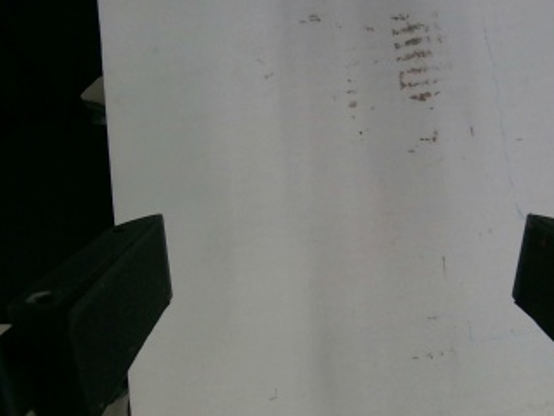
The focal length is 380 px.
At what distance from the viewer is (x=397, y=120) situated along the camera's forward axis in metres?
0.284

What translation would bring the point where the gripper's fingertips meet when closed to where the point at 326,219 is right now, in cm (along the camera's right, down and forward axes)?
(1.9, 0.2, 16.9)

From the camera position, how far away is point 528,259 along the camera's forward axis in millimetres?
87

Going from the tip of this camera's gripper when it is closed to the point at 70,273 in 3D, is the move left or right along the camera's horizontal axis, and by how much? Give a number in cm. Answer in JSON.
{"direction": "left", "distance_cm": 5.5}

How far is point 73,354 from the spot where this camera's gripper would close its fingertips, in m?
0.072

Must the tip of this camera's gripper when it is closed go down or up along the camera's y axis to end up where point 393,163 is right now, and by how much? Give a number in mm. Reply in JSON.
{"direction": "up", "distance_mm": 40}

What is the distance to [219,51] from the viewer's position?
291 millimetres

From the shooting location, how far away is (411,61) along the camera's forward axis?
0.941 feet

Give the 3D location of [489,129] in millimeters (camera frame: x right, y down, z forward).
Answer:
(166, -62, 281)

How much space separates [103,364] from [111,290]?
13 millimetres

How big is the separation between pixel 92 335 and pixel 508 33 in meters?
0.349

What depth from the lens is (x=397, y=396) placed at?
0.269 meters

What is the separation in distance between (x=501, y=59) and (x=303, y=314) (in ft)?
0.830

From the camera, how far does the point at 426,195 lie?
0.279m

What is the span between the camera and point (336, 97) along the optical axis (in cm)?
28.6

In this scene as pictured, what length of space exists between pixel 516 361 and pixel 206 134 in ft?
0.949

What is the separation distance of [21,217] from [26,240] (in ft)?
0.074

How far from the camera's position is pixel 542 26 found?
28.6 cm

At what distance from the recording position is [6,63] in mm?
414

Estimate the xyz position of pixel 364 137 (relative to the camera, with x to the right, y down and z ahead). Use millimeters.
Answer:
(67, -54, 284)

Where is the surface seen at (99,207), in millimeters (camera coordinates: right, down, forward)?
(-189, -1, 418)

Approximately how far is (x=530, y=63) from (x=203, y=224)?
28.7 centimetres
